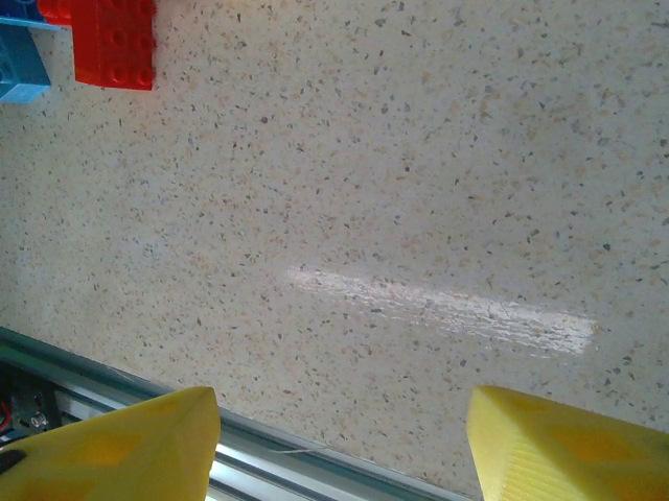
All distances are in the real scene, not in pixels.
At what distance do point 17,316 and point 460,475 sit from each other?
0.391m

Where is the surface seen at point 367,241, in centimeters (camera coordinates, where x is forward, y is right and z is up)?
(19.9, 1.5, 0.6)

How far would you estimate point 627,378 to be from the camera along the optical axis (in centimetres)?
16.6

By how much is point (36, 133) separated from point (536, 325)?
0.336 meters

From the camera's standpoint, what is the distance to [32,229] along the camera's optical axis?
0.317 m

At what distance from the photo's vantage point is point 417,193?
0.182m

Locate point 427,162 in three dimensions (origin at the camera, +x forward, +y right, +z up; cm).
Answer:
(17.6, 3.9, 4.0)

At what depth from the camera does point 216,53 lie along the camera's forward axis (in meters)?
0.205

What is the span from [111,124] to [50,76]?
58 mm

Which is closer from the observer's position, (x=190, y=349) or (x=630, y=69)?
(x=630, y=69)

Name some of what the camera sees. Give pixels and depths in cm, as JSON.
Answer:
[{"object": "red brick", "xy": [115, 41], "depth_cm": 19.8}]

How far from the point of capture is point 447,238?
7.16 inches

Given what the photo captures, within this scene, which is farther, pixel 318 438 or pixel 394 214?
pixel 318 438

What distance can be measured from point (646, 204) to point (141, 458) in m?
0.174

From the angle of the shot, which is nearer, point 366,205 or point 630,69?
point 630,69

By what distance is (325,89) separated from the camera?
0.186m

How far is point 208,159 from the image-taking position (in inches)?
8.88

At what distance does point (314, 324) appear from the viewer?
0.227 meters
